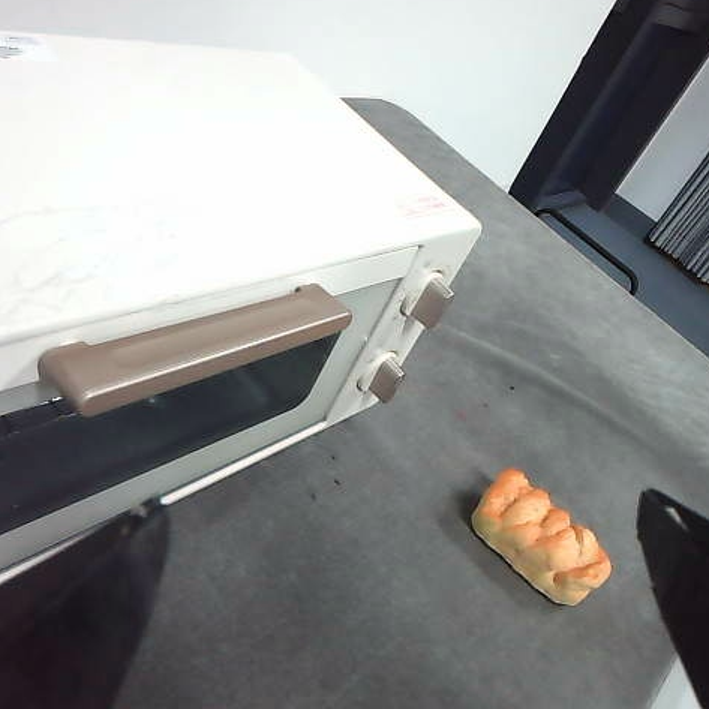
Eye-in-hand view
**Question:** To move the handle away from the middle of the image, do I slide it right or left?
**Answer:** left

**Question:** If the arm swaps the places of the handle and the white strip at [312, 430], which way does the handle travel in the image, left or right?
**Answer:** right

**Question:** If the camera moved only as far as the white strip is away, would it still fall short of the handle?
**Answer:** no

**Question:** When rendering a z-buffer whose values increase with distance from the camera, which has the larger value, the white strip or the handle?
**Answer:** the white strip

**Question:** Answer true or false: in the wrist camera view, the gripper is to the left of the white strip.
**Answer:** false

